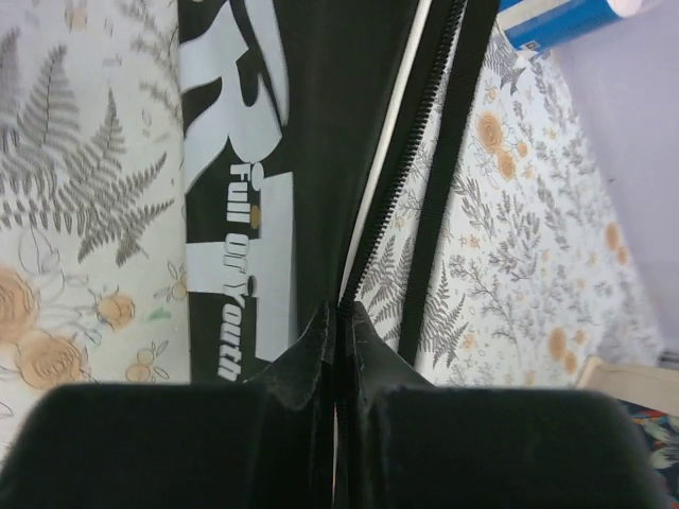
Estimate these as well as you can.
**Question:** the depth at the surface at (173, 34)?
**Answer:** 0.25 m.

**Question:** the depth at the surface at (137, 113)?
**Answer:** 0.24 m.

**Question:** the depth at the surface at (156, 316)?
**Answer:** 0.24 m.

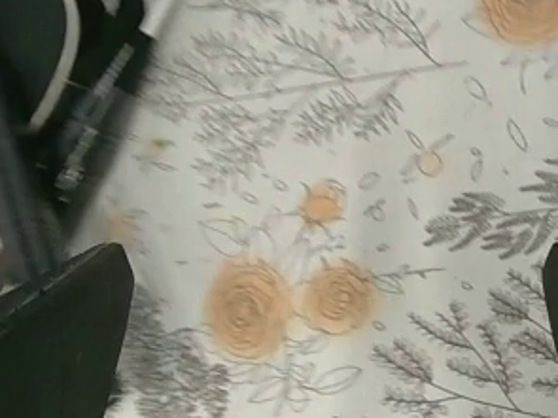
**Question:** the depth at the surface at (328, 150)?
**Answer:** 0.30 m.

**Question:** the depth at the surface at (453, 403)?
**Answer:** 0.27 m.

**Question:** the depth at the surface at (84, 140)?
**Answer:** 0.35 m.

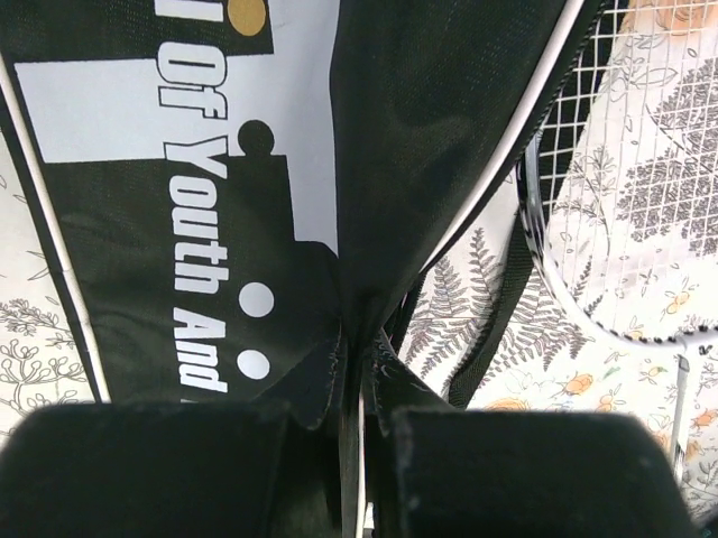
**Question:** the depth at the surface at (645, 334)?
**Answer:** 0.27 m.

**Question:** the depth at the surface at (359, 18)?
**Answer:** 0.14 m.

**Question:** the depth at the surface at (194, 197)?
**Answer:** 0.17 m.

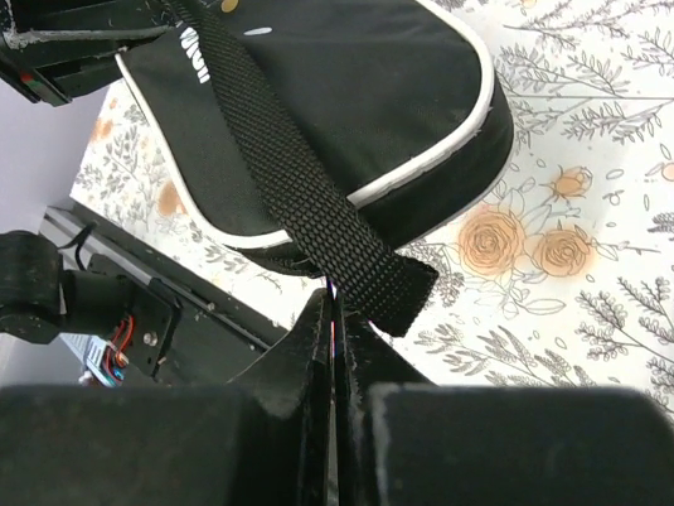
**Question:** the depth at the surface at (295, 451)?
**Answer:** 0.05 m.

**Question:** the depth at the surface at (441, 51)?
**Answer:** 0.14 m.

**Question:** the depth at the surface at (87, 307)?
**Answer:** 0.47 m.

